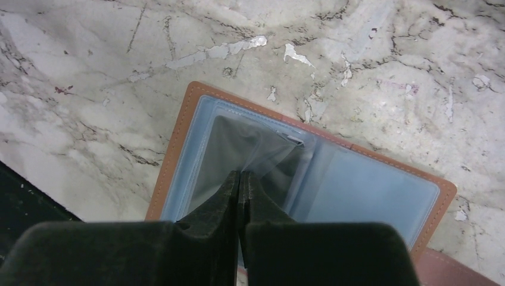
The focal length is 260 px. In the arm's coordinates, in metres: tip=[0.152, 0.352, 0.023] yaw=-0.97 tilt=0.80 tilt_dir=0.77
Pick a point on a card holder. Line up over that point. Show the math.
Card holder: pixel (332, 182)
Going straight down, the gripper lands at: (246, 172)
Offset right in the image ≈ 0.051 m
Offset up in the image ≈ -0.005 m
Image right, in the arm's axes = (cos(yaw), sin(yaw)) = (cos(-0.97), sin(-0.97)) = (0.565, -0.825)
Image up, in the arm's axes = (-sin(yaw), cos(yaw)) = (0.825, 0.565)
Move = offset right × image right + offset up × image up = 0.051 × (0.565, -0.825) + (-0.005) × (0.825, 0.565) = (0.025, -0.045) m
New position = tip + move = (0.152, 0.352) + (0.025, -0.045) = (0.177, 0.307) m
Length of the move = √(0.025² + (-0.045)²) = 0.051 m
Already lined up (within 0.02 m)? 0.051 ≥ 0.02, so no
